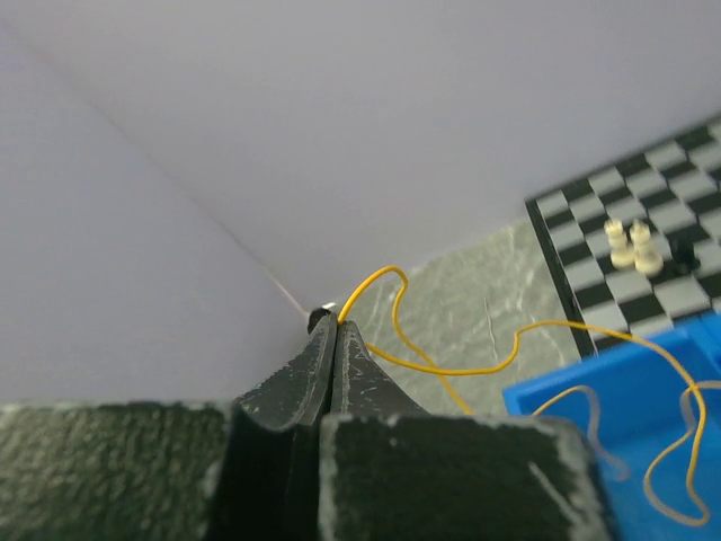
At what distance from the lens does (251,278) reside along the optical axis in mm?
727

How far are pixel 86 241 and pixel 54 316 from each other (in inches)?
3.96

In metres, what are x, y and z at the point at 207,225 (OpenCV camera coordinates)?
(-0.235, -0.074, 0.685)

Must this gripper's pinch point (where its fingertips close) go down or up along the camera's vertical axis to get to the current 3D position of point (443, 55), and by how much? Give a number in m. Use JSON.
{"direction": "up", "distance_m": 0.278}

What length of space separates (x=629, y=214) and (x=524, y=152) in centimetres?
15.6

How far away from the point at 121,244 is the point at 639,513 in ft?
1.934

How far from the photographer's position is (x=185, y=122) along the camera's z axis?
0.598 metres

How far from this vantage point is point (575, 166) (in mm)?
608

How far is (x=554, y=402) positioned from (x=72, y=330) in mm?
456

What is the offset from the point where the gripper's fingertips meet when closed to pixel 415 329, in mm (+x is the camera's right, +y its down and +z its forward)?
(87, 63, 488)

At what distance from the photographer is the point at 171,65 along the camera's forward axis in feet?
1.798

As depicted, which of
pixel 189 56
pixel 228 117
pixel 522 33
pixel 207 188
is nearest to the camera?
pixel 522 33

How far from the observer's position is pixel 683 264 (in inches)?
17.20

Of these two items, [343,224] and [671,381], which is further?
[343,224]

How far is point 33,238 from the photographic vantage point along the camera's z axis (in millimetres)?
441

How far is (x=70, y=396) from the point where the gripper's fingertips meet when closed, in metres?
0.385

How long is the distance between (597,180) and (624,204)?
6.6 cm

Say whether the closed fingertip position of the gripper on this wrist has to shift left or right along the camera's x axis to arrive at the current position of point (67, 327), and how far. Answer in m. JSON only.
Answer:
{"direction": "left", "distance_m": 0.284}

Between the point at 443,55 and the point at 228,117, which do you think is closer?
the point at 443,55

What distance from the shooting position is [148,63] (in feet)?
1.797

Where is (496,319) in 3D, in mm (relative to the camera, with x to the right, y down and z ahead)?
(175, 59, 563)

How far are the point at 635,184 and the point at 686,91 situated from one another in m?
0.123

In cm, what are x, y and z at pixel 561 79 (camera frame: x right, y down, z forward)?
(24.8, -23.7, 53.4)

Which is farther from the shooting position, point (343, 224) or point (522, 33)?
point (343, 224)

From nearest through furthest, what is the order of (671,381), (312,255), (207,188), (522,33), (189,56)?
(671,381), (522,33), (189,56), (207,188), (312,255)

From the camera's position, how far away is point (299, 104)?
57.3 cm

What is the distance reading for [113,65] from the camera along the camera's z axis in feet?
1.811
